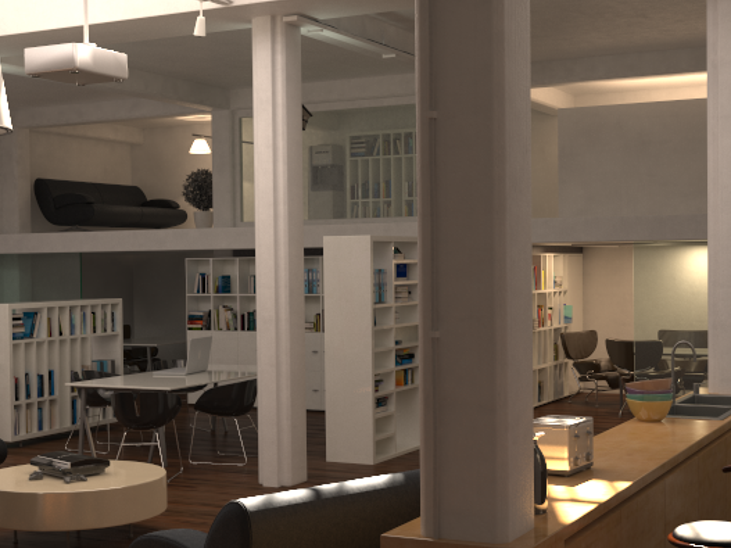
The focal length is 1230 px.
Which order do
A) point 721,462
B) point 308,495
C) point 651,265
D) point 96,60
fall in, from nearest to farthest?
point 308,495
point 721,462
point 96,60
point 651,265

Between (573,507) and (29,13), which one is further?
(29,13)

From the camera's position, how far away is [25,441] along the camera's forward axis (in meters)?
16.7

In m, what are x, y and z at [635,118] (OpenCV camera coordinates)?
(4.00, -2.29, 18.32)

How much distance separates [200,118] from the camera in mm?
24787

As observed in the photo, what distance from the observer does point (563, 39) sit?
16.6 m

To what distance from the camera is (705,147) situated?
1788cm

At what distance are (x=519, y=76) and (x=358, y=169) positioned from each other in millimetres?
14582

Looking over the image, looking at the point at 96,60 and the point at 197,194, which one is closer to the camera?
the point at 96,60

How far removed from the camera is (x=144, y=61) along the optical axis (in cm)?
1780

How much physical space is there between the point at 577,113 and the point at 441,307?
13917 millimetres

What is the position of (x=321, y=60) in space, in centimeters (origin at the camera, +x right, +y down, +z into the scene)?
(-65, -310, 1794)

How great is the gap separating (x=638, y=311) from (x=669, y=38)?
3.75 meters

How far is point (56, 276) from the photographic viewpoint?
72.0 ft

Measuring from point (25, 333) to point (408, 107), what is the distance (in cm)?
701

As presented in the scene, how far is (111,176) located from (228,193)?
6058mm

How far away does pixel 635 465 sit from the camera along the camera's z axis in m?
7.22

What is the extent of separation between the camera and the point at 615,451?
25.4 ft

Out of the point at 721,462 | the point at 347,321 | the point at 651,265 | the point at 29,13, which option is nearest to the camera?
the point at 721,462

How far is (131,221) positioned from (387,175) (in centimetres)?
666

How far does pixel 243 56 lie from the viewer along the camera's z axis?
57.3 ft

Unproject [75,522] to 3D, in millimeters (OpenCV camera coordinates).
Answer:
(-2339, 2003, 9841)

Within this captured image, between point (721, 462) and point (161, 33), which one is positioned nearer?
point (721, 462)
